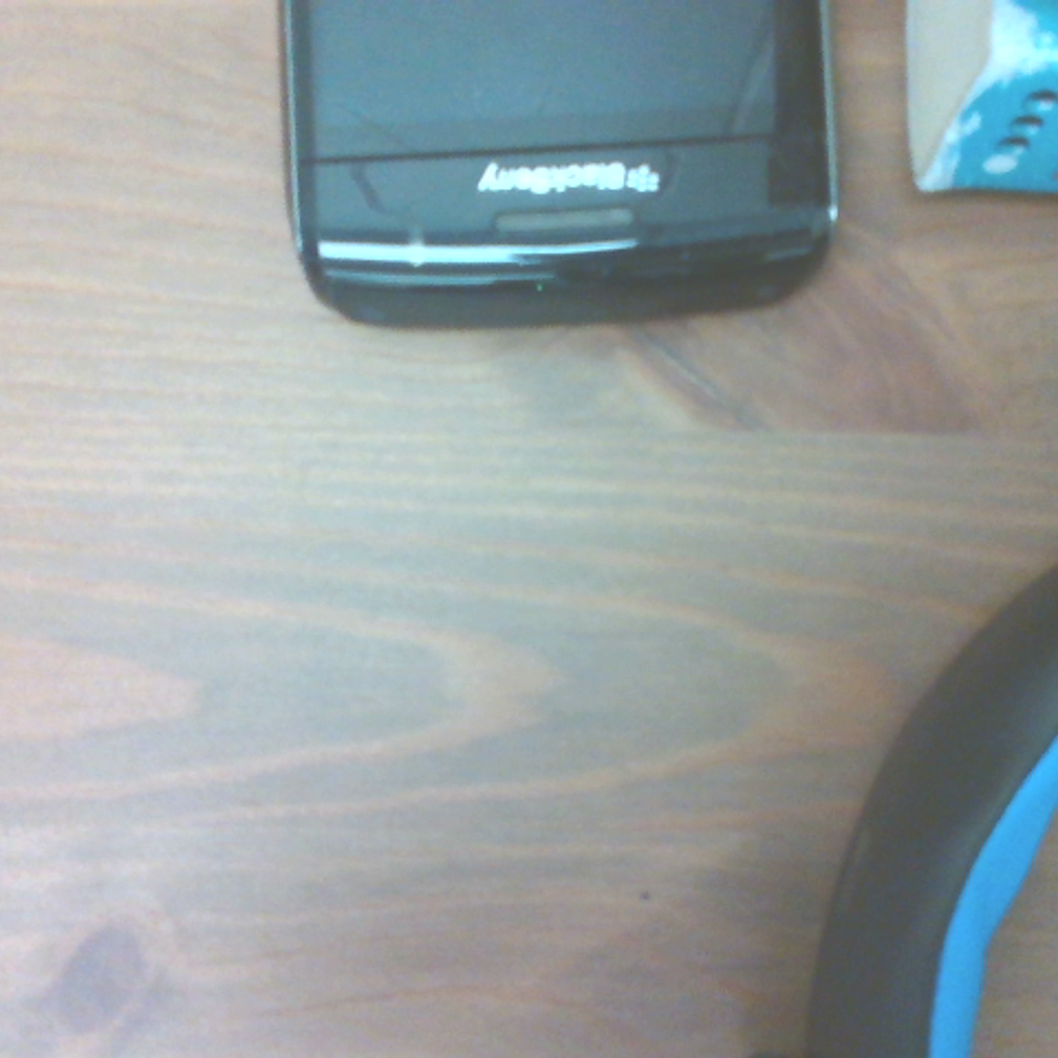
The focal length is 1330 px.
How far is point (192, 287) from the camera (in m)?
0.155
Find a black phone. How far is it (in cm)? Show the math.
Position in the image: (505, 164)
Edges: (289, 163), (834, 163)
Size in the image = 834 - 289 = 545 px
Real size ≈ 5.8 cm
Distance = focal length · real size / size in the image = 1330 · 5.8 / 545 = 14.2 cm
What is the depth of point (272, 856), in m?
0.151
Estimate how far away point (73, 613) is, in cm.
15.3
